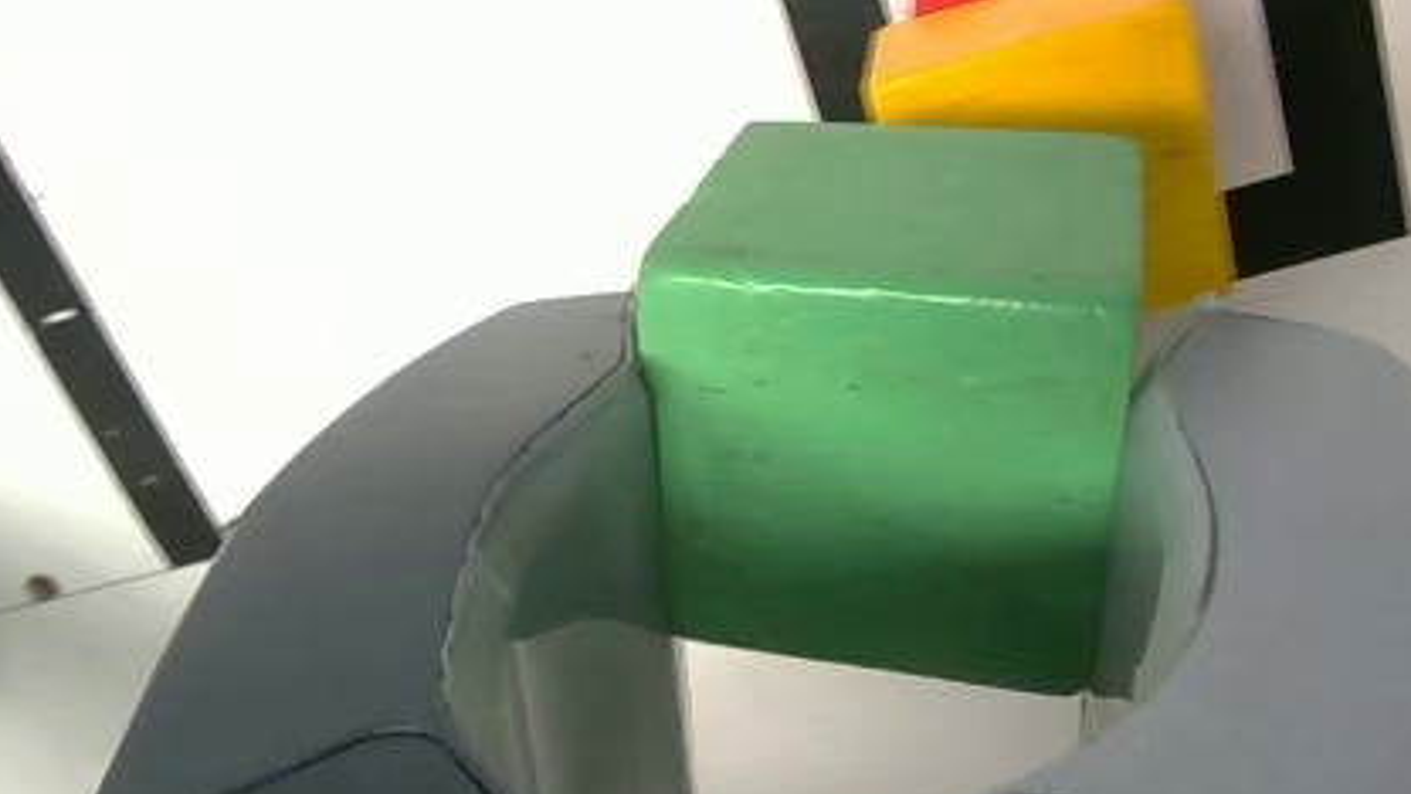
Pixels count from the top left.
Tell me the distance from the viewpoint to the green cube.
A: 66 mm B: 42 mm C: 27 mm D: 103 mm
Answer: D
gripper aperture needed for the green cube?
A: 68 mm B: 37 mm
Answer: B
